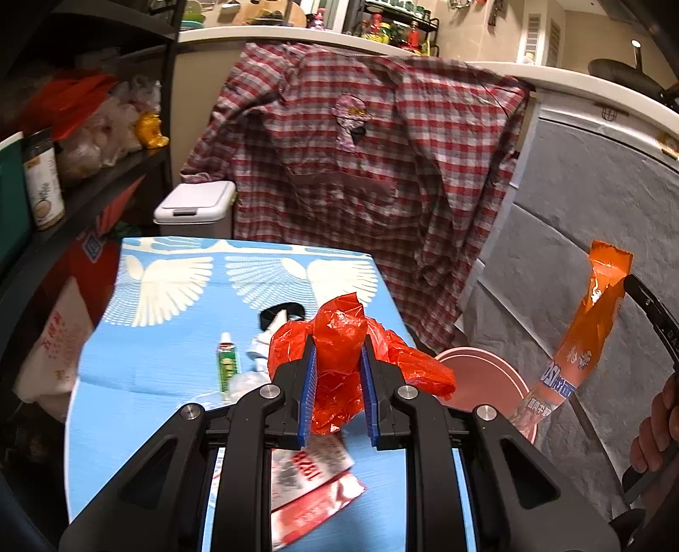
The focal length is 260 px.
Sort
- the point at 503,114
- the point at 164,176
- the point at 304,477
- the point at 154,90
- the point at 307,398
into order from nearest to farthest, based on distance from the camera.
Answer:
the point at 307,398, the point at 304,477, the point at 503,114, the point at 154,90, the point at 164,176

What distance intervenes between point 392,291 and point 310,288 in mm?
420

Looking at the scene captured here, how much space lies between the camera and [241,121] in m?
0.58

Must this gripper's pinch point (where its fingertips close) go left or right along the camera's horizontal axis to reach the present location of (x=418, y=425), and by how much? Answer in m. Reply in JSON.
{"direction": "right", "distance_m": 0.021}

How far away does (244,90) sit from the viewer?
1.717 ft

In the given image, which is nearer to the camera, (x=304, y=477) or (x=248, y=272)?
(x=304, y=477)

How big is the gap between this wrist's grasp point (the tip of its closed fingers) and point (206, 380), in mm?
223

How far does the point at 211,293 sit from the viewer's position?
0.37 m

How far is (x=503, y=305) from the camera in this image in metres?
0.46

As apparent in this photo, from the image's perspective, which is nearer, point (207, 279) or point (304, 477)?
point (304, 477)

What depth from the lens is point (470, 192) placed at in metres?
0.47

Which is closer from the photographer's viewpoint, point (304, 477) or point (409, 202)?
point (304, 477)

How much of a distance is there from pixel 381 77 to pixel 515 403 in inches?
30.55

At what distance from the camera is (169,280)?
36.3 centimetres

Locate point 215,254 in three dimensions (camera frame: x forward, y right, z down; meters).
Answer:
(0.420, -0.218, -0.039)

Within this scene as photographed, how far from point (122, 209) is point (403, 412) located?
72.8 centimetres

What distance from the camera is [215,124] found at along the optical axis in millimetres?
552

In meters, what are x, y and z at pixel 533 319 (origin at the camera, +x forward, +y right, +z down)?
(0.386, 0.361, 0.080)

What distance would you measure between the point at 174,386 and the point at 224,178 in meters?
0.63

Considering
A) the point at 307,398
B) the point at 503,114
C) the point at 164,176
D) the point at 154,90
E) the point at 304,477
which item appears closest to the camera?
the point at 307,398

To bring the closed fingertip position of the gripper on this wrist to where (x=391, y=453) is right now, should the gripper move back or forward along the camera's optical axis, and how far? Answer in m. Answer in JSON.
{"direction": "forward", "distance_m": 0.097}

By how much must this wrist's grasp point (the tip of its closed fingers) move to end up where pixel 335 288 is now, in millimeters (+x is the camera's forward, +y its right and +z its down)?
(313, -7, -15)

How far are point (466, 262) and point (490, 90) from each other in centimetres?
41.6

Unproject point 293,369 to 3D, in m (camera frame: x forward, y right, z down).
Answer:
(0.088, -0.016, 0.033)

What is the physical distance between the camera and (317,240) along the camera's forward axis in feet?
2.71

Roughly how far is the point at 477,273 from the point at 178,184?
0.89 meters

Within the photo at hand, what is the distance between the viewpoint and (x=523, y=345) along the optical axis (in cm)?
40.3
